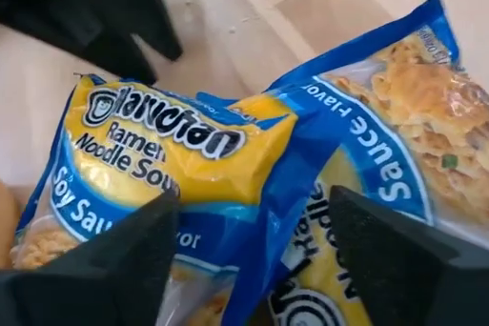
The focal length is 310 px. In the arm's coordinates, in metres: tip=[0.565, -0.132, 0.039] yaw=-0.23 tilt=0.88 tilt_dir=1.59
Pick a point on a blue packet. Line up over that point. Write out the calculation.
Blue packet: pixel (397, 96)
Where the gripper would land: (255, 208)
Gap right in the picture ~ 0.055 m
Gap up in the picture ~ 0.037 m
Picture right, in the arm's axes = (cos(yaw), sin(yaw)) = (cos(-0.23), sin(-0.23)) = (0.974, -0.228)
Picture up, in the arm's axes = (-sin(yaw), cos(yaw)) = (0.228, 0.974)
Move = gap right * picture right + gap up * picture up = 0.055 * (0.974, -0.228) + 0.037 * (0.228, 0.974) = (0.062, 0.023) m
Target = tip + move = (0.565, -0.132) + (0.062, 0.023) = (0.627, -0.109) m
Length of the move = sqrt(0.062**2 + 0.023**2) = 0.066 m
Lined up before the move (within 0.02 m)? 0.066 >= 0.02, so no
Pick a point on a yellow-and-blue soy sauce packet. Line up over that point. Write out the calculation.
Yellow-and-blue soy sauce packet: pixel (178, 154)
Where the gripper would land: (255, 208)
Gap right in the picture ~ -0.023 m
Gap up in the picture ~ 0.016 m
Picture right, in the arm's axes = (cos(yaw), sin(yaw)) = (cos(-0.23), sin(-0.23)) = (0.974, -0.228)
Picture up, in the arm's axes = (-sin(yaw), cos(yaw)) = (0.228, 0.974)
Move = gap right * picture right + gap up * picture up = -0.023 * (0.974, -0.228) + 0.016 * (0.228, 0.974) = (-0.019, 0.021) m
Target = tip + move = (0.565, -0.132) + (-0.019, 0.021) = (0.546, -0.111) m
Length of the move = sqrt((-0.019)**2 + 0.021**2) = 0.028 m
Lined up before the move (within 0.02 m)? 0.028 >= 0.02, so no
